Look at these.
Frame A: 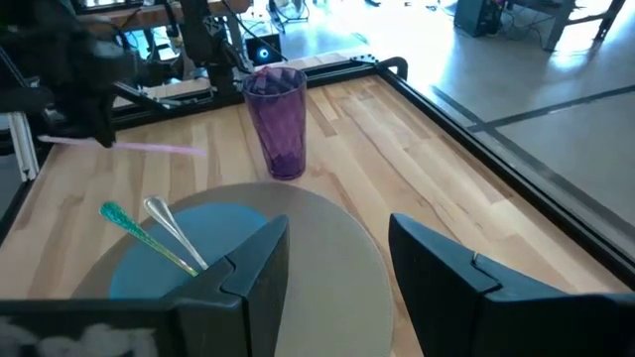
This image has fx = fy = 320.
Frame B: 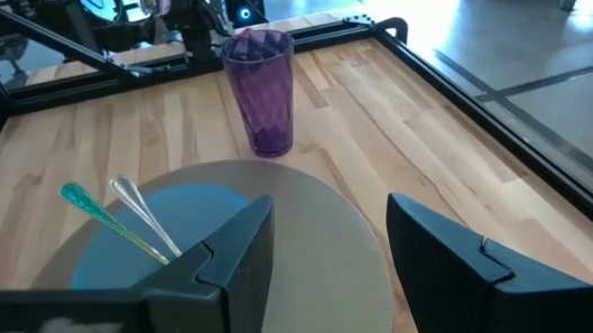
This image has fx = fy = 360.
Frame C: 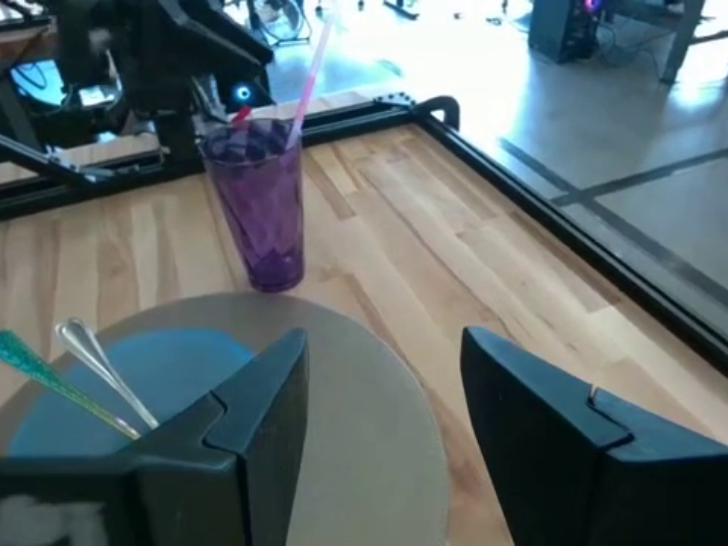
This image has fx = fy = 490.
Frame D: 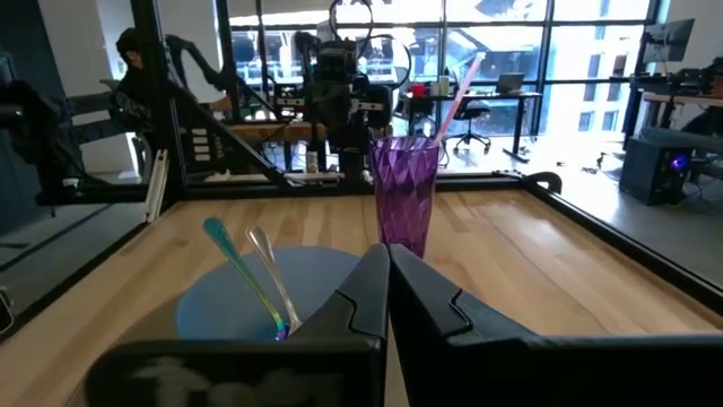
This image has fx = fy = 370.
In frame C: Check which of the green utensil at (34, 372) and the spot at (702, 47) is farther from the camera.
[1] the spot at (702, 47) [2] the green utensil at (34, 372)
1
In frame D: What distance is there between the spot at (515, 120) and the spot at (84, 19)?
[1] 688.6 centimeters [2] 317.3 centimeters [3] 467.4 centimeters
3
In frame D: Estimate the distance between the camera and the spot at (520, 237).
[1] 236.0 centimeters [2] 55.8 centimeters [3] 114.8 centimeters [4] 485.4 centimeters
2
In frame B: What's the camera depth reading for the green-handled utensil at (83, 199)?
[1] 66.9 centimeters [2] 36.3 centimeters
2
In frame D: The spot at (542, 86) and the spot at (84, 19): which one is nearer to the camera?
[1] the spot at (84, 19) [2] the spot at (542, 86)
1
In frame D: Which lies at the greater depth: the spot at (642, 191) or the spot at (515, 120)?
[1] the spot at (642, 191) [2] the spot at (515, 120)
2
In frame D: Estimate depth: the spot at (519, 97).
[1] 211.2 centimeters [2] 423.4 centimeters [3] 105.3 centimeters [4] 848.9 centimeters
2
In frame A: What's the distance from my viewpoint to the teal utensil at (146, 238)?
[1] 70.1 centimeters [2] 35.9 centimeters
2
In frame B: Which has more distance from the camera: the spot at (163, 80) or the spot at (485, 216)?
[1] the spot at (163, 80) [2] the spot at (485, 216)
1
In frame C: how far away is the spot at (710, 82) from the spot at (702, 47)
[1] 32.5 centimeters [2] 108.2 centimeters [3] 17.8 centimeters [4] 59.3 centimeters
4
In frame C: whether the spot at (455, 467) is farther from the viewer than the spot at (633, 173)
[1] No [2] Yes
1
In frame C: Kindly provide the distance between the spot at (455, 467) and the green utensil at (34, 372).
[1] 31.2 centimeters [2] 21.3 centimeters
1
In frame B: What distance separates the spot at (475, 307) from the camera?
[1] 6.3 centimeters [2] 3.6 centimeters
1
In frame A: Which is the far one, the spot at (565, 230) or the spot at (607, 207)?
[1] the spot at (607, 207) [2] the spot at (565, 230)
1
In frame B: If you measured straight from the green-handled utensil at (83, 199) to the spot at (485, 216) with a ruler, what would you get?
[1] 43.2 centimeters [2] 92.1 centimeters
1
